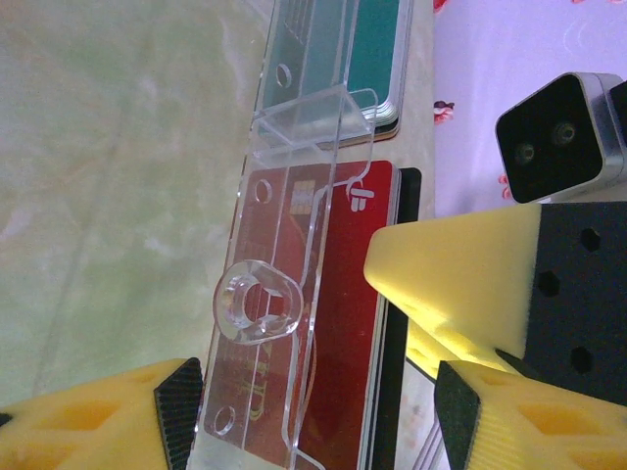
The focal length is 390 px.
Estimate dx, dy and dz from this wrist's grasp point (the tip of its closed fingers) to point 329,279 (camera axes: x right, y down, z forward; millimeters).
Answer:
(4, -16, 22)

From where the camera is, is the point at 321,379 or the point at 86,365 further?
the point at 86,365

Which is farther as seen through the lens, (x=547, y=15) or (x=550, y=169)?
(x=547, y=15)

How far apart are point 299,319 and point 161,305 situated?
0.268 ft

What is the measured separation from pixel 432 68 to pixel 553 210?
0.49 m

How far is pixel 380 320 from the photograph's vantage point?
4.26 inches

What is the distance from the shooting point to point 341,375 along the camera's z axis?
0.357 ft

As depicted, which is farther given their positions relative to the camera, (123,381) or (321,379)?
(321,379)

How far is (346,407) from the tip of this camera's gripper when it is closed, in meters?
0.02

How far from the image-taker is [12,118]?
0.374 ft

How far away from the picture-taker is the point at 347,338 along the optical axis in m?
0.11

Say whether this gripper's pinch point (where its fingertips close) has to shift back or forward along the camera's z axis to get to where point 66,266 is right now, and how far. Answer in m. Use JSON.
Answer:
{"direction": "forward", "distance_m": 0.033}

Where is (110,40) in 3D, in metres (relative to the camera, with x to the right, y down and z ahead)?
(-0.074, -0.071, 0.138)

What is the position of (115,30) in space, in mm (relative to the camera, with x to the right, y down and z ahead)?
(-73, -75, 140)

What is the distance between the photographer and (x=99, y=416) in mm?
70

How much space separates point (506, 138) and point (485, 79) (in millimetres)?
502

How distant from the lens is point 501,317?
8.3cm

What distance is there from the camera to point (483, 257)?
8.7 centimetres

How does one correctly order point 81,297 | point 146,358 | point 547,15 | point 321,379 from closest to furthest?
point 321,379 < point 81,297 < point 146,358 < point 547,15

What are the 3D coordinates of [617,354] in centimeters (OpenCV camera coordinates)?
(6.6, 2.6, 8.3)

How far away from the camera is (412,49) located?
0.44m

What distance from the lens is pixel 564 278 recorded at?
0.281ft

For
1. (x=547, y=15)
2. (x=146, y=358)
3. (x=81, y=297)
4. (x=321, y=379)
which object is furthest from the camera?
(x=547, y=15)

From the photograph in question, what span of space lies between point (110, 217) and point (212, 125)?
67mm

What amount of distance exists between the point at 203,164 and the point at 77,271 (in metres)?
0.07

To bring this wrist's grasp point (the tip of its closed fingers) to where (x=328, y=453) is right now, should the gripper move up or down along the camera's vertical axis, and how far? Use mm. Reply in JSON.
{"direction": "down", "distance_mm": 31}

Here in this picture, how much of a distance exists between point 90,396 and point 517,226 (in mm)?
95
